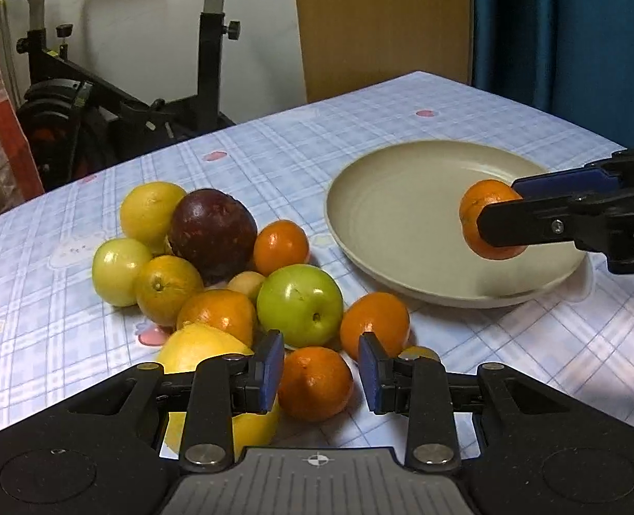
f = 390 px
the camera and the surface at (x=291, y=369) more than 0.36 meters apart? no
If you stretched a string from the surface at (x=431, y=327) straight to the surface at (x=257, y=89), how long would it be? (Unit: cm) 122.6 centimeters
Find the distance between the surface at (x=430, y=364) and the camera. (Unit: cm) 10.1 centimeters
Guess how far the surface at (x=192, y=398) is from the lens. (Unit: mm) 81 millimeters
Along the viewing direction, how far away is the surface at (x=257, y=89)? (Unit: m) 1.238 meters
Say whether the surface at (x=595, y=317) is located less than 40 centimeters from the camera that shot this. yes
